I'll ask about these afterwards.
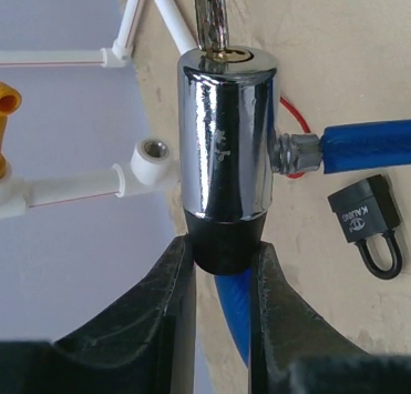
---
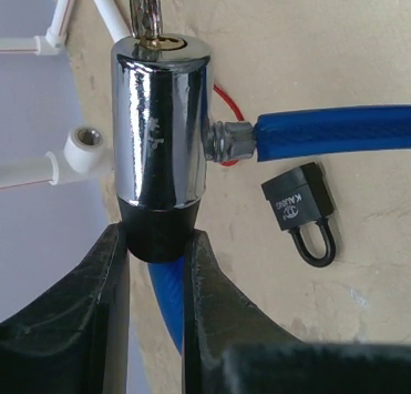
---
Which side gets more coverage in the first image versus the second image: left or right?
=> left
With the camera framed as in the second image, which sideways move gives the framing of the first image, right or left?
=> left
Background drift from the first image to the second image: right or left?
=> left
